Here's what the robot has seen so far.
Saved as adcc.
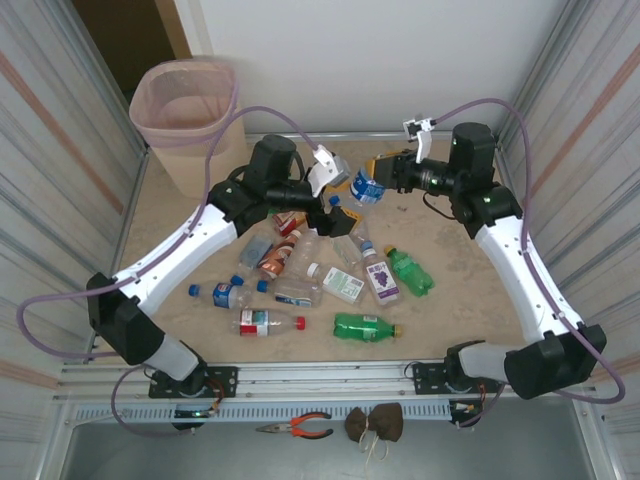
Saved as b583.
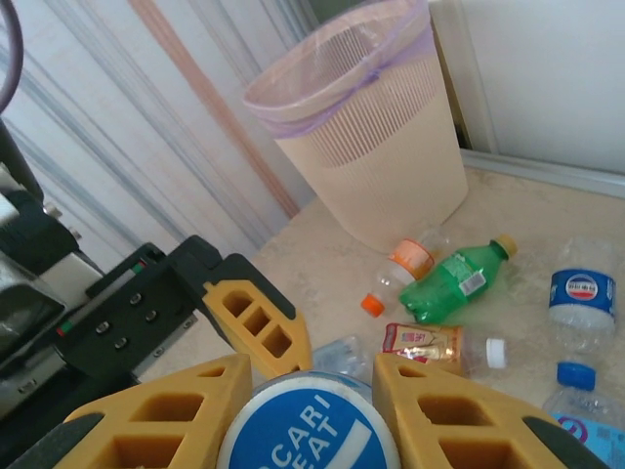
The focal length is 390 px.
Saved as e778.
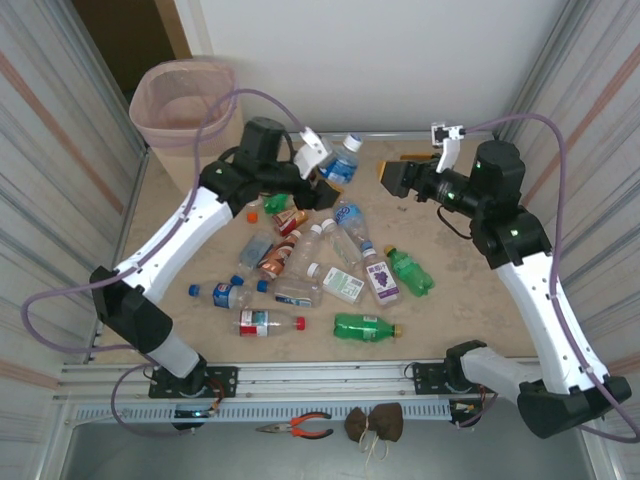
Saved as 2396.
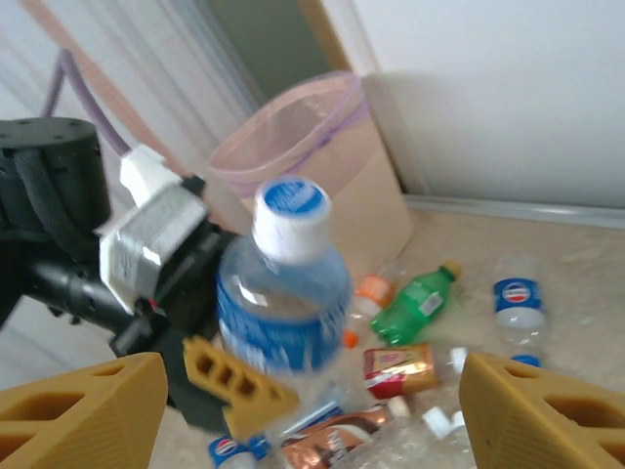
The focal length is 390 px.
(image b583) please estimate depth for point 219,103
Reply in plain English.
Somewhere near 75.4 cm.

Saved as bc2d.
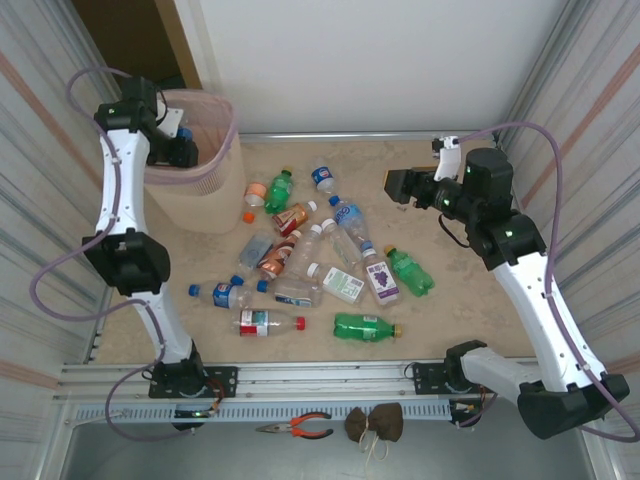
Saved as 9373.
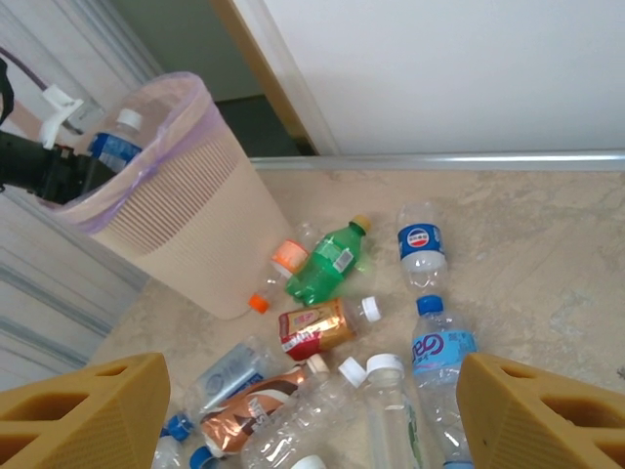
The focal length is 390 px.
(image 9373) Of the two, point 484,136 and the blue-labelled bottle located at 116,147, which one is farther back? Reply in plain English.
point 484,136

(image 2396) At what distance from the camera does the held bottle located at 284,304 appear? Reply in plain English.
Roughly 16.6 cm from the viewpoint.

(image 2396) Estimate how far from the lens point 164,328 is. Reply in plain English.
Close to 20.7 cm.

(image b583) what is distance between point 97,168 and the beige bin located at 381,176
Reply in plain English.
They're about 50.7 cm apart.

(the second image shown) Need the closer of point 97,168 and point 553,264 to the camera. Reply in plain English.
Looks like point 553,264.

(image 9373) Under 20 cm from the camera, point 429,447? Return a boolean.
false

